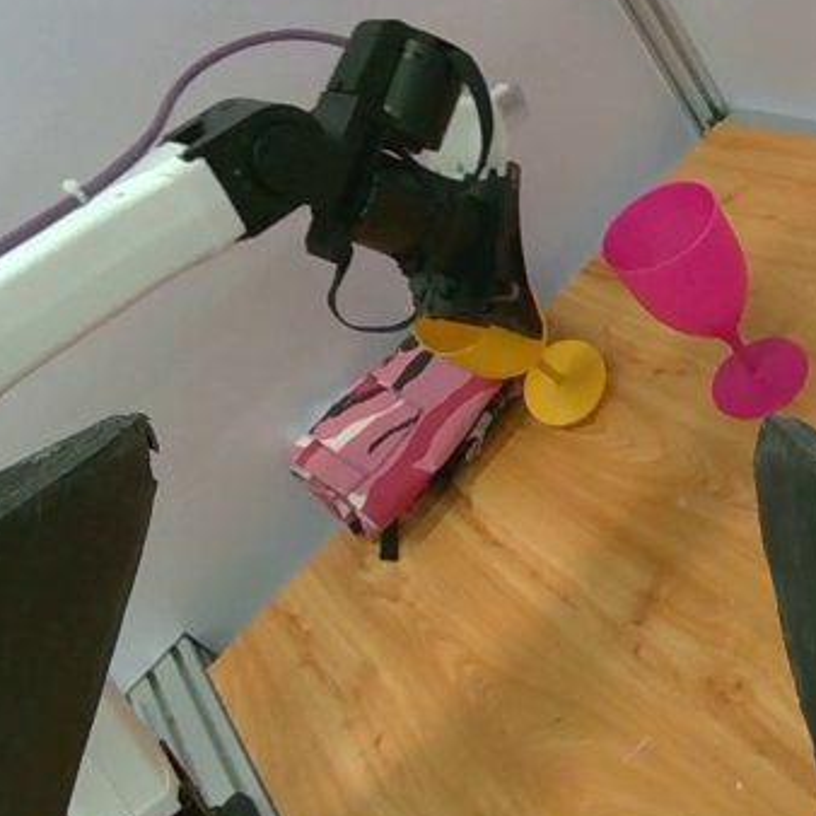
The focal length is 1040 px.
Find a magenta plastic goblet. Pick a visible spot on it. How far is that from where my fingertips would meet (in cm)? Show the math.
Where the fingertips would meet: at (451, 440), depth: about 14.9 cm
Magenta plastic goblet: at (669, 242), depth: about 69.6 cm
Ahead = object depth - fingertip depth = 69.6 - 14.9 = 54.7 cm
Right of the fingertips: about 12.4 cm
Down from the fingertips: about -6.0 cm
Distance = sqrt(ahead^2 + right^2 + down^2) = sqrt(54.7^2 + 12.4^2 + (-6.0)^2) = 56.4 cm
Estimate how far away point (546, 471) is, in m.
0.828
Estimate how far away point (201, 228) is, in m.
0.529
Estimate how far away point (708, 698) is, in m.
0.616
